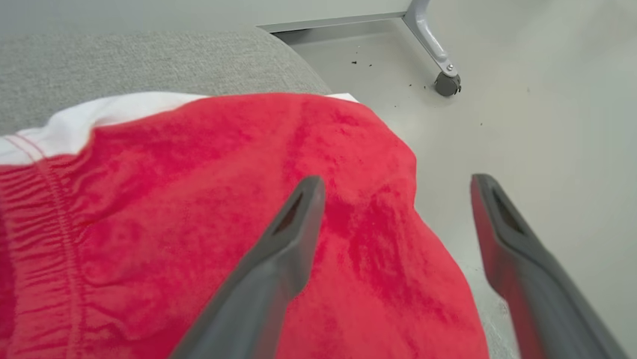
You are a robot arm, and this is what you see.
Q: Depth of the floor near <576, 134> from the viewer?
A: About 36 inches
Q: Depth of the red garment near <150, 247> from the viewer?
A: About 6 inches
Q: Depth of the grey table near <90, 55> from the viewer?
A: About 9 inches
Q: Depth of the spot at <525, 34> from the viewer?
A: About 44 inches
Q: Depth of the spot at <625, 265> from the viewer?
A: About 29 inches
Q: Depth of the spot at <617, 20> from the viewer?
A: About 57 inches
